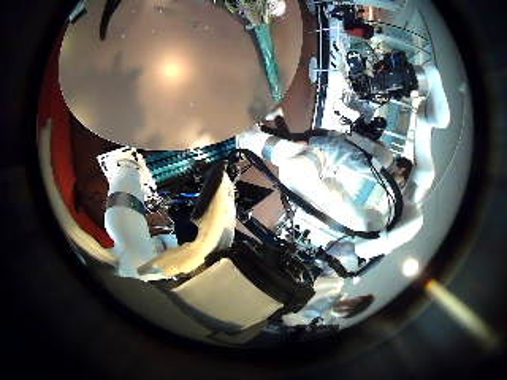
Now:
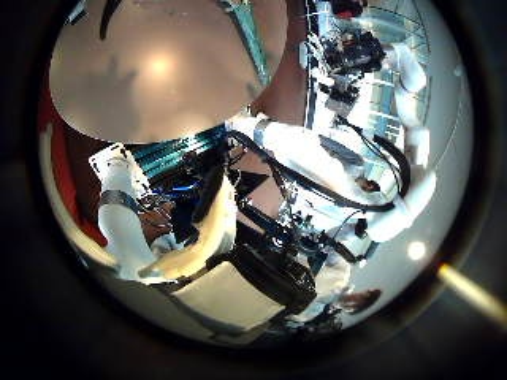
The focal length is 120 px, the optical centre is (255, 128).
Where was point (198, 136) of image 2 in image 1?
[209, 147]
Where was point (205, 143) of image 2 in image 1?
[214, 153]
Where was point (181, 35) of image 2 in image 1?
[201, 49]
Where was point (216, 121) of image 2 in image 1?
[227, 134]
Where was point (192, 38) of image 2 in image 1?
[211, 53]
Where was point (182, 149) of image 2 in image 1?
[192, 157]
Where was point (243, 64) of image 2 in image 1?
[257, 81]
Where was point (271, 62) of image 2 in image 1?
[284, 80]
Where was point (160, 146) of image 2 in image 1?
[171, 153]
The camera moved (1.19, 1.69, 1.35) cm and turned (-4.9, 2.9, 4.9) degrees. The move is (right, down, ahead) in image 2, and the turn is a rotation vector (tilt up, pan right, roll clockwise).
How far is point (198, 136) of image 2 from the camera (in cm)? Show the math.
In image 1: (209, 147)
Lens distortion: small
Without the rotation = (209, 147) rotated by (4.9, -2.9, -4.9) degrees = (204, 141)
Parallax in x = 204 − 198 = 6 px, too small to triangulate
Depth by eye ≈ 37.7 cm
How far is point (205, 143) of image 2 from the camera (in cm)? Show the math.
In image 1: (214, 153)
Lens distortion: small
Without the rotation = (214, 153) rotated by (4.9, -2.9, -4.9) degrees = (210, 146)
Parallax in x = 210 − 205 = 5 px, too small to triangulate
Depth by eye ≈ 40.0 cm
